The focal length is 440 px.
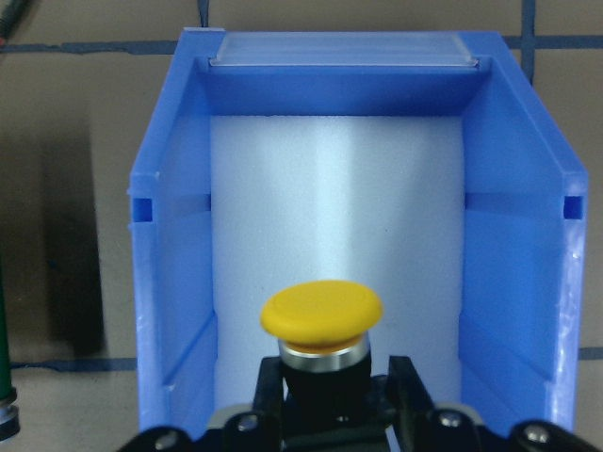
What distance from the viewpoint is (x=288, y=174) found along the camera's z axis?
11.71 inches

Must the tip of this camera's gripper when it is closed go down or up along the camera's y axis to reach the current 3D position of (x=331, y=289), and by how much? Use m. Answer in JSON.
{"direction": "up", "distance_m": 0.035}

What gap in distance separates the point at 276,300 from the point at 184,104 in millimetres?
133

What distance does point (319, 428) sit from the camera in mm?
135

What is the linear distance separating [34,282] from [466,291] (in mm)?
317

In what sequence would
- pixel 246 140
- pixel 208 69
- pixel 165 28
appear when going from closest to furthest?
1. pixel 208 69
2. pixel 246 140
3. pixel 165 28

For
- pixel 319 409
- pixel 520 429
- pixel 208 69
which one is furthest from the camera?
pixel 208 69

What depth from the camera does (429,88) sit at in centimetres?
27.0

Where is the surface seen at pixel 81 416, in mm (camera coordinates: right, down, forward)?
(-173, 149, 341)

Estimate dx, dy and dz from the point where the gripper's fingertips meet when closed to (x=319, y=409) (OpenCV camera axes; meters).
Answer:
(-0.007, 0.000, -0.022)

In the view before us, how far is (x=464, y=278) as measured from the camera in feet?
0.99

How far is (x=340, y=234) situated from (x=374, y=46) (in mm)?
122

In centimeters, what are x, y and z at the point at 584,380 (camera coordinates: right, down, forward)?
(21.8, 12.0, 33.8)

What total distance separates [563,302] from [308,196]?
0.16 metres

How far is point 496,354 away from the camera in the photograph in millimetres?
257

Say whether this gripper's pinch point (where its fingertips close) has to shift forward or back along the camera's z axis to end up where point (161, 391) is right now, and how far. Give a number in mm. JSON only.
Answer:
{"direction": "forward", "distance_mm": 39}

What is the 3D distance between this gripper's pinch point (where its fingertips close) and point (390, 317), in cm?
15.2

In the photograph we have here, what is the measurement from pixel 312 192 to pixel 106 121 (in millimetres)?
163

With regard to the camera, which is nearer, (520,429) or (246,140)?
(520,429)

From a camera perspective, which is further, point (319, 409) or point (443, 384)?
point (443, 384)

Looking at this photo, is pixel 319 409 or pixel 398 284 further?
pixel 398 284

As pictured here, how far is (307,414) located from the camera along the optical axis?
0.454ft

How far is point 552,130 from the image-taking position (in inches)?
8.31

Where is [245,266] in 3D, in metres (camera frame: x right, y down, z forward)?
(-0.040, 0.027, 0.300)

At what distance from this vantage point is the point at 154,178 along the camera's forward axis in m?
0.19

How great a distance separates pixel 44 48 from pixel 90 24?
39mm

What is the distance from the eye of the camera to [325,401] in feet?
0.45
